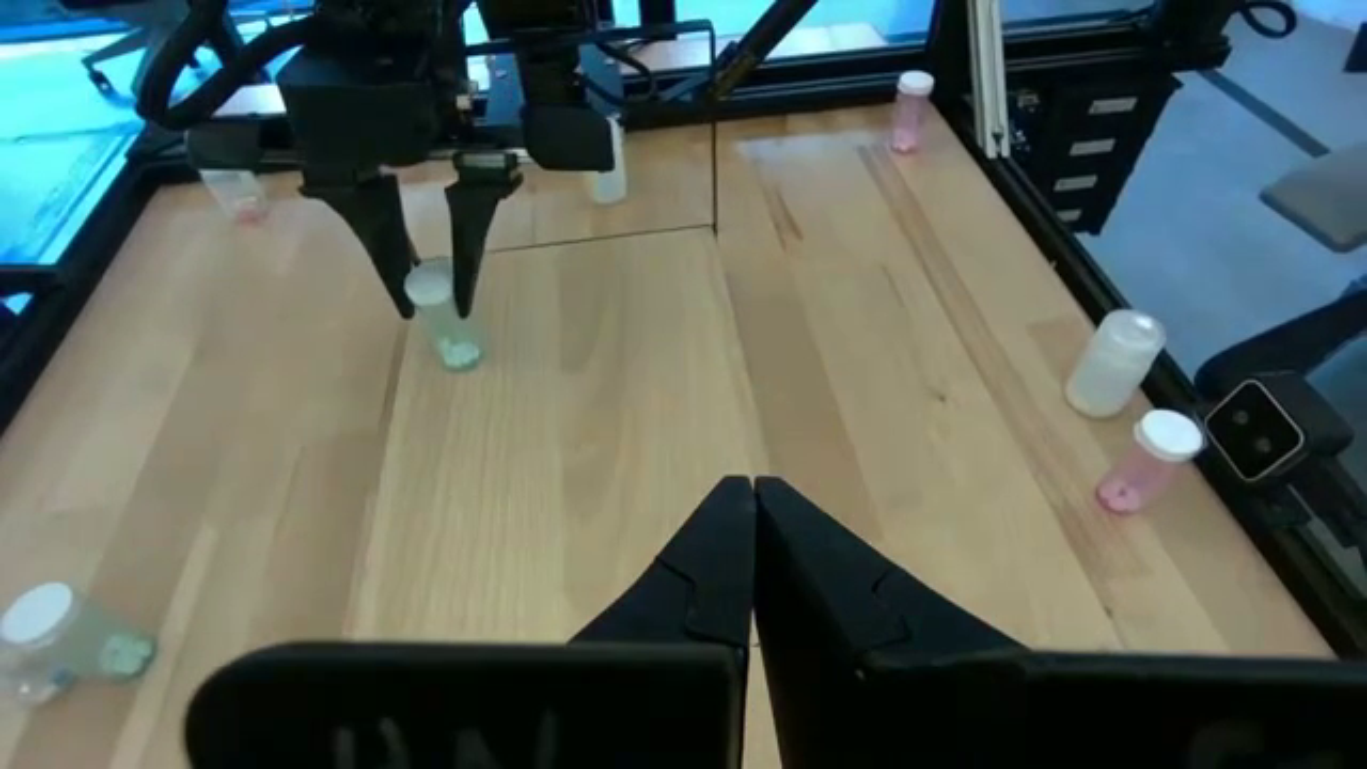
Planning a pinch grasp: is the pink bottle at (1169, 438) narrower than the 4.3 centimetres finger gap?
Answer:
yes
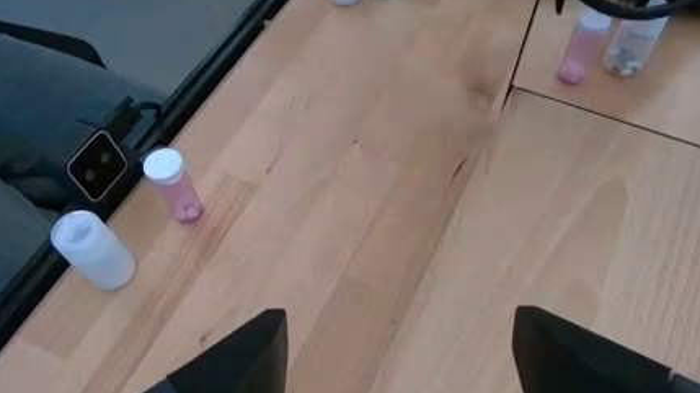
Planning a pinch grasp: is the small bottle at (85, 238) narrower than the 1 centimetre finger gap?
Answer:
no
